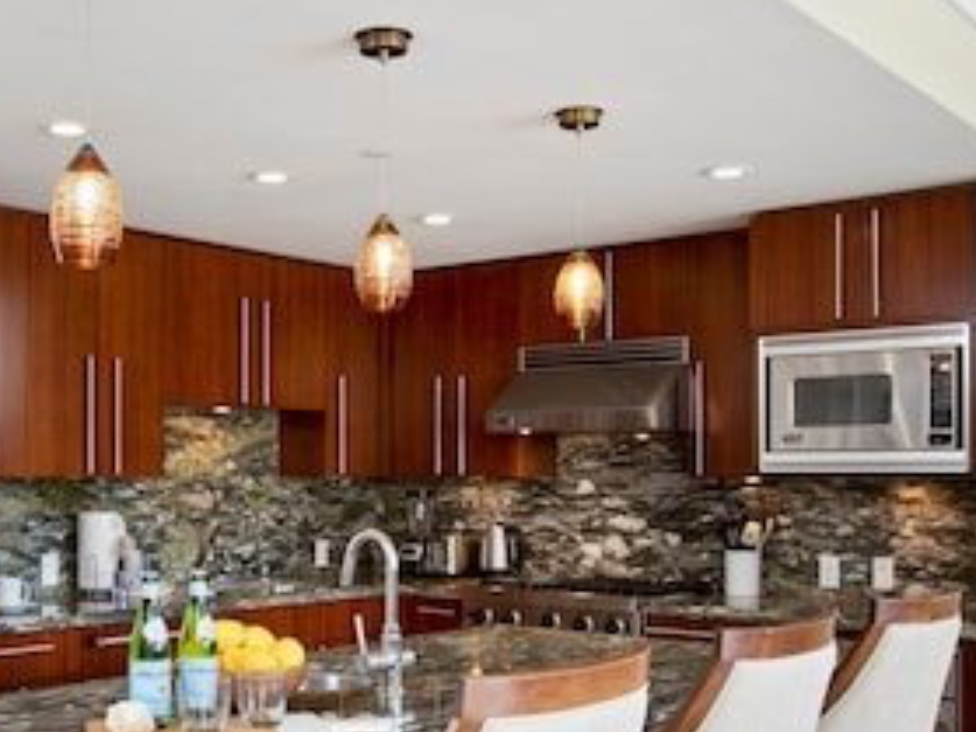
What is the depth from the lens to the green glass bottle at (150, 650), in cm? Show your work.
Edges: (155, 575), (155, 728)
Actual size parallel to the image plane: about 27.4 cm
Size in pixels = 728 - 575 = 153 px
Focal length: about 1310 px
Depth = focal length * actual size / size in pixels = 1310 * 27.4 / 153 = 234.6 cm
